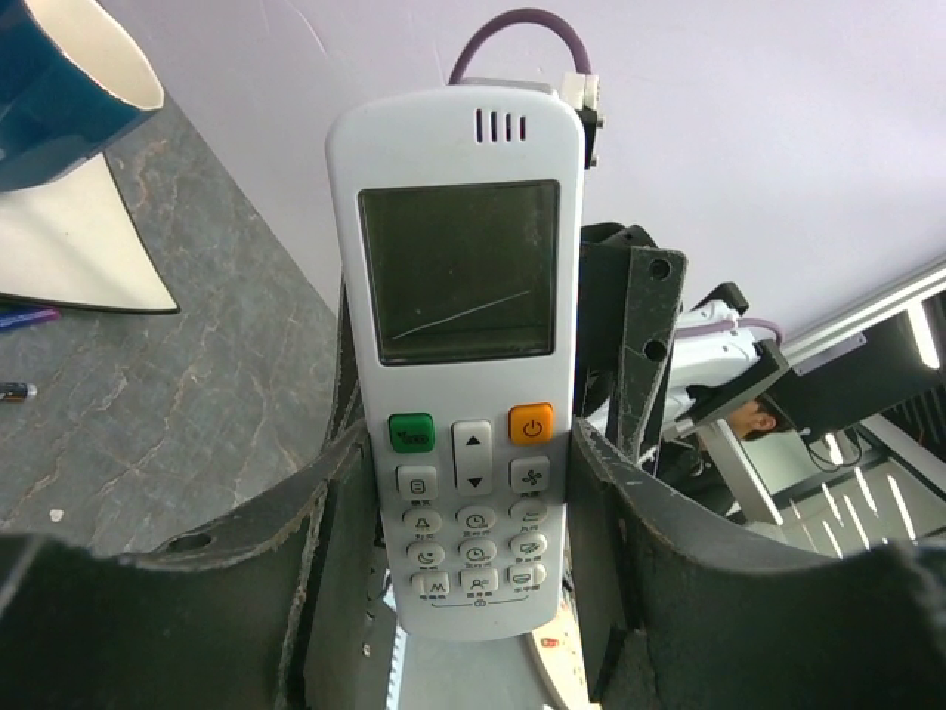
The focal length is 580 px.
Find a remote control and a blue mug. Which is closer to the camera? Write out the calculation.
Remote control: at (454, 181), depth ≈ 10.4 cm
Blue mug: at (80, 85), depth ≈ 28.5 cm
Compare the depths: 10.4 < 28.5
Closer to the camera: remote control
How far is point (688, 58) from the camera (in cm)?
66.1
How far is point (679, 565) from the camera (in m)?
0.061
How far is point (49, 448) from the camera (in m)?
0.299
